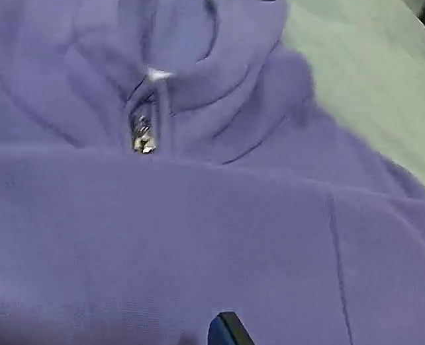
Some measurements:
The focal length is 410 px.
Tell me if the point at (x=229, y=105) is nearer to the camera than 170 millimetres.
nope
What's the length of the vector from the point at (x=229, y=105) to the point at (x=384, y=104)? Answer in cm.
roughly 20.8 centimetres
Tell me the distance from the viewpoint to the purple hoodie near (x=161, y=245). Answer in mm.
roughly 157 millimetres
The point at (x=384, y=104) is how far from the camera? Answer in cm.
roughly 35.8 centimetres
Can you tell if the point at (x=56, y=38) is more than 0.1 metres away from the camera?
yep
